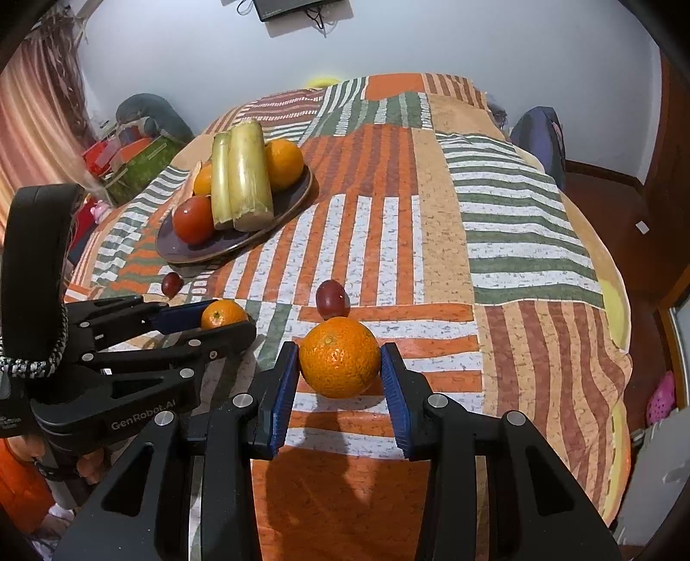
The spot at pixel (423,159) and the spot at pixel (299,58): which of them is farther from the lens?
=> The spot at pixel (299,58).
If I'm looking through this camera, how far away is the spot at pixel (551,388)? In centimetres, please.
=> 10.3 cm.
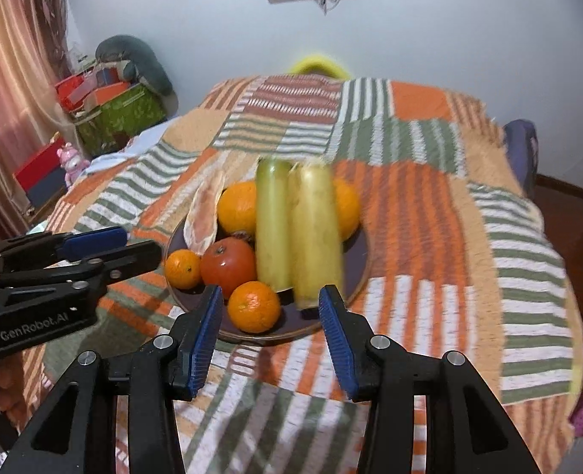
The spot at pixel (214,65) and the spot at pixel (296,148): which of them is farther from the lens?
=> The spot at pixel (214,65).
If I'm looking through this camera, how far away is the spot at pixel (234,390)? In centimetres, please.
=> 16.7 cm.
